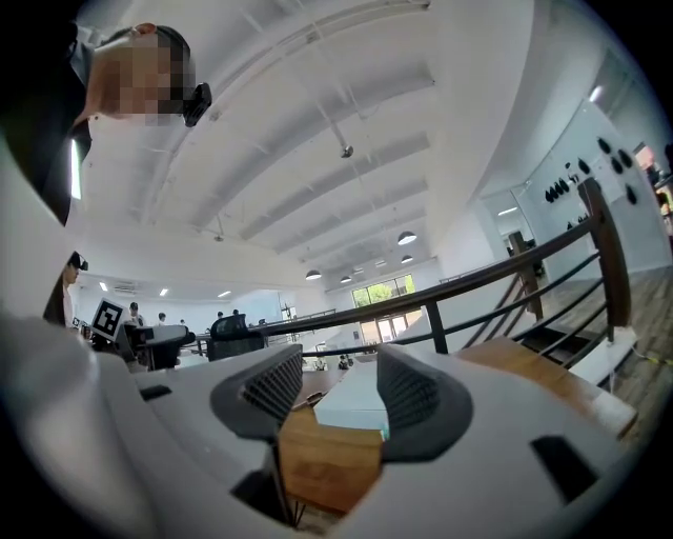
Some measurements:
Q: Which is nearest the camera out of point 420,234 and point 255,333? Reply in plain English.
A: Point 420,234 and point 255,333 differ in depth, and the closer of them is point 255,333.
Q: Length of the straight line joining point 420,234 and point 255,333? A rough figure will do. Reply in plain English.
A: The segment joining point 420,234 and point 255,333 has a length of 6.4 m.
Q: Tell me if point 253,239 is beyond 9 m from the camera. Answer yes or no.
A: no
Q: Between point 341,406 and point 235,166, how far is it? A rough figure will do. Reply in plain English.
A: Point 235,166 and point 341,406 sit about 3.4 m from each other.
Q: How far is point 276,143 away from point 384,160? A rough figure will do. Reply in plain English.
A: The vector from point 276,143 to point 384,160 has a length of 2.2 m.
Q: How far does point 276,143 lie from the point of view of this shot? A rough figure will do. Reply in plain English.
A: From where the picture was taken, point 276,143 is about 2.2 m away.
